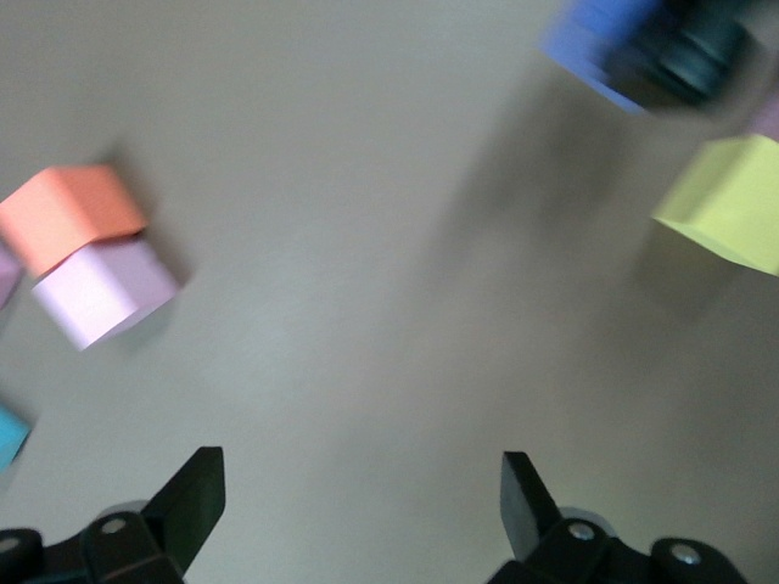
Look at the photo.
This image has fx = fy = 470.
The straight-line distance between the gripper tips and the yellow block at x=730, y=201 is 26 centimeters.
